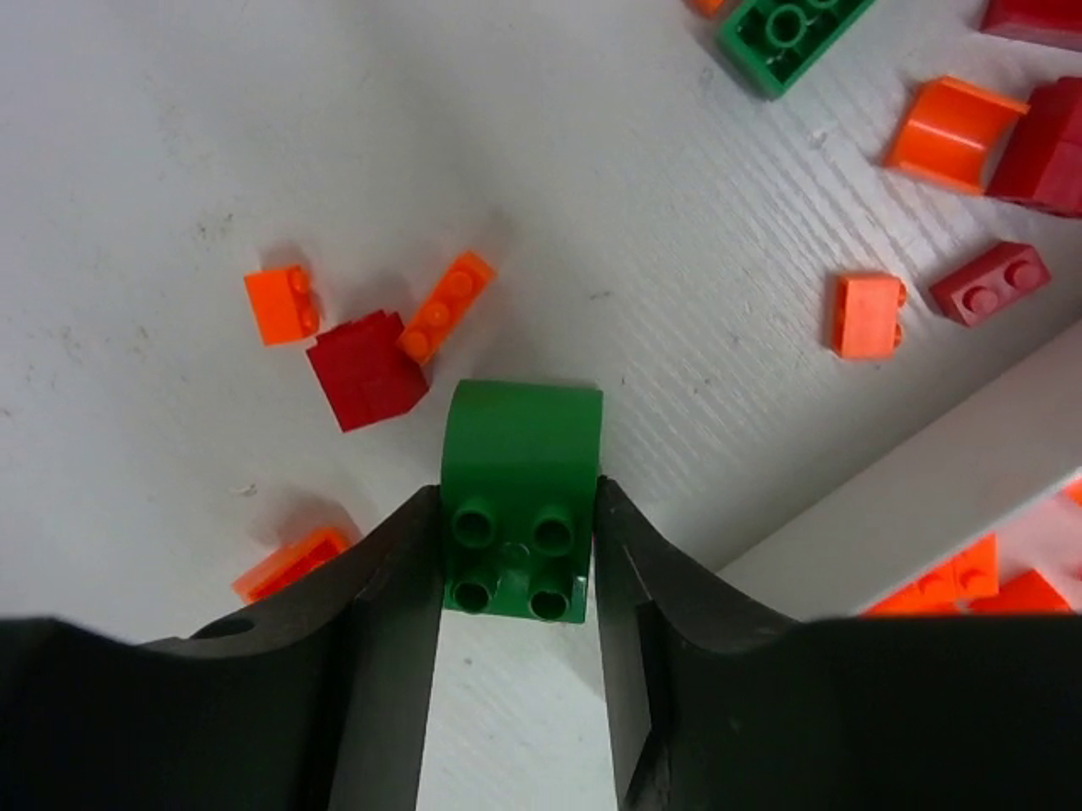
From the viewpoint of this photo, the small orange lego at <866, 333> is 12.9 centimetres away.
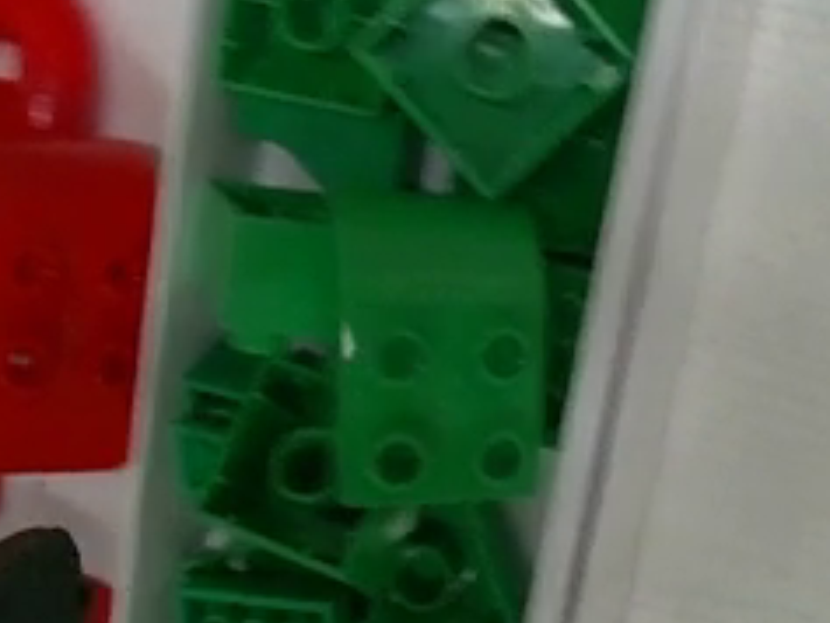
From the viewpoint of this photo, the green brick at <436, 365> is 21.0 centimetres away.
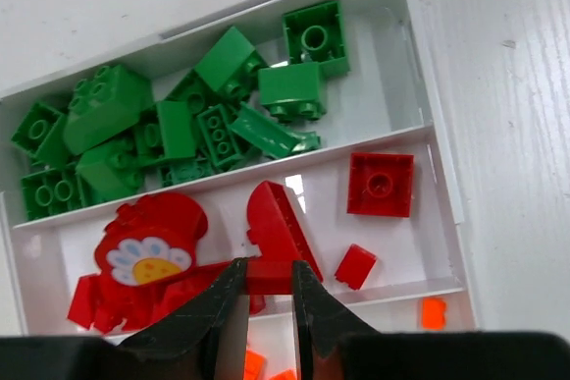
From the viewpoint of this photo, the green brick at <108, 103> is 20.2 centimetres away.
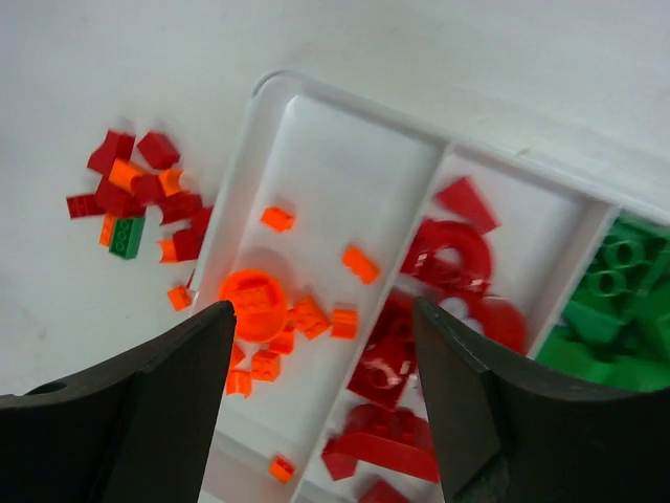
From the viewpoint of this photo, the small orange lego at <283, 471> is 28.9 centimetres away.
